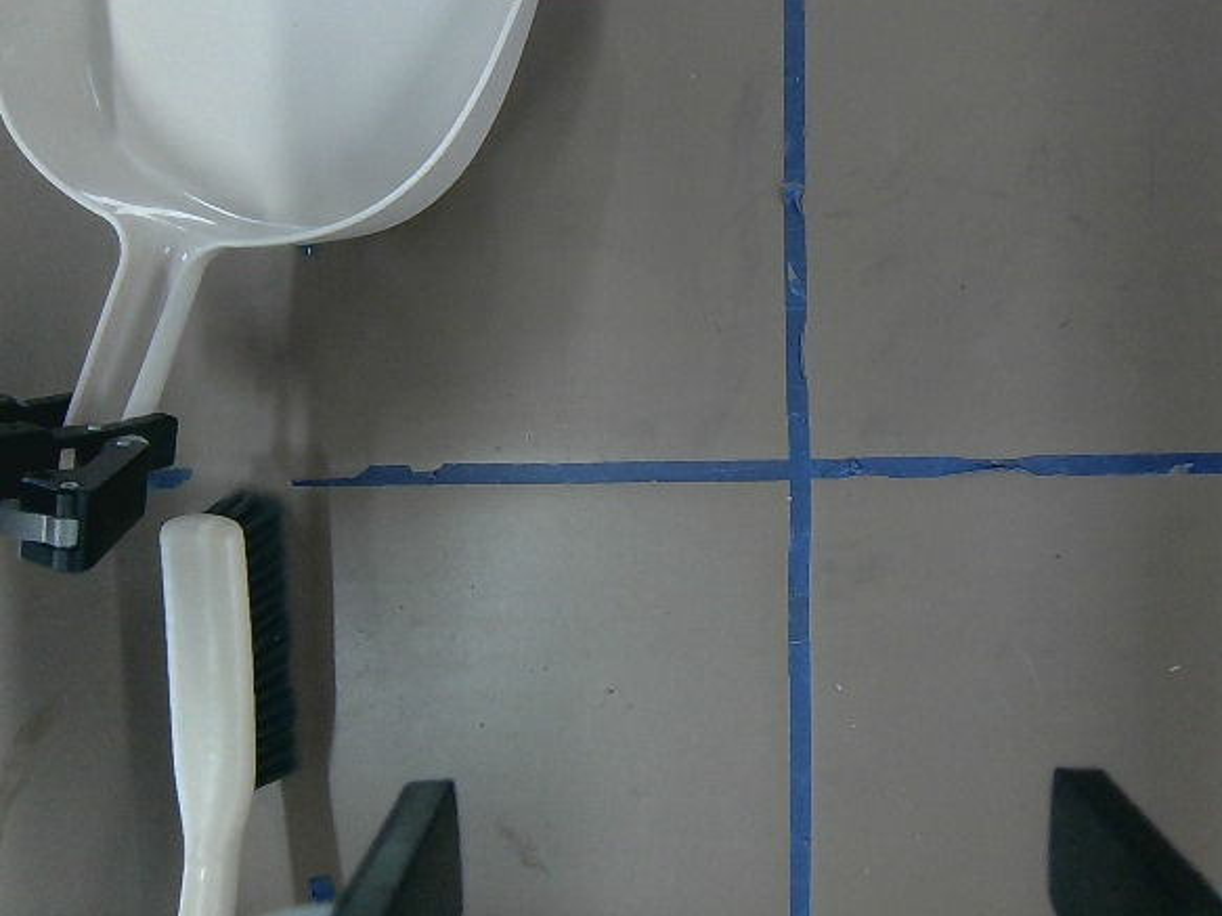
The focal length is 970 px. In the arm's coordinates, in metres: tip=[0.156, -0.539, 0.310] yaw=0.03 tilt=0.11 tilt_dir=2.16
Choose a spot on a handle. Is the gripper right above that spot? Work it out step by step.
Handle: at (160, 269)
Going straight down, the gripper lands at: (740, 552)
Offset right in the image ~ -0.245 m
Offset up in the image ~ 0.133 m
Image right, in the arm's axes = (cos(yaw), sin(yaw)) = (cos(0.03), sin(0.03)) = (1.000, 0.030)
Image up, in the arm's axes = (-sin(yaw), cos(yaw)) = (-0.030, 1.000)
Move = offset right * image right + offset up * image up = -0.245 * (1.000, 0.030) + 0.133 * (-0.030, 1.000) = (-0.249, 0.126) m
New position = tip + move = (0.156, -0.539) + (-0.249, 0.126) = (-0.093, -0.413) m
Distance to move = sqrt((-0.249)**2 + 0.126**2) = 0.279 m
Lined up (within 0.02 m)? 0.279 >= 0.02, so no
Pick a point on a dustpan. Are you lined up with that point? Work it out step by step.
Dustpan: at (216, 95)
Going straight down, the gripper lands at: (740, 552)
Offset right in the image ~ -0.244 m
Offset up in the image ~ 0.224 m
Image right, in the arm's axes = (cos(yaw), sin(yaw)) = (cos(0.03), sin(0.03)) = (1.000, 0.030)
Image up, in the arm's axes = (-sin(yaw), cos(yaw)) = (-0.030, 1.000)
Move = offset right * image right + offset up * image up = -0.244 * (1.000, 0.030) + 0.224 * (-0.030, 1.000) = (-0.251, 0.217) m
New position = tip + move = (0.156, -0.539) + (-0.251, 0.217) = (-0.095, -0.322) m
Distance to move = sqrt((-0.251)**2 + 0.217**2) = 0.332 m
Lined up (within 0.02 m)? 0.332 >= 0.02, so no
